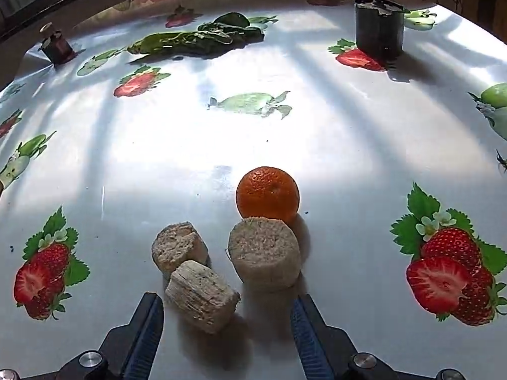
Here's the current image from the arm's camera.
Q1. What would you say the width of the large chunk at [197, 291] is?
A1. 0.024 metres.

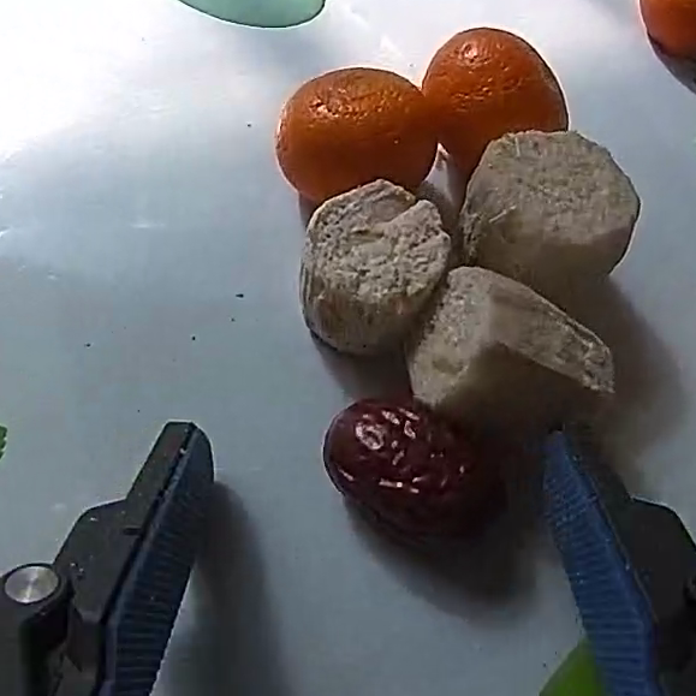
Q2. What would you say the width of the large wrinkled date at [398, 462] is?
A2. 0.021 metres.

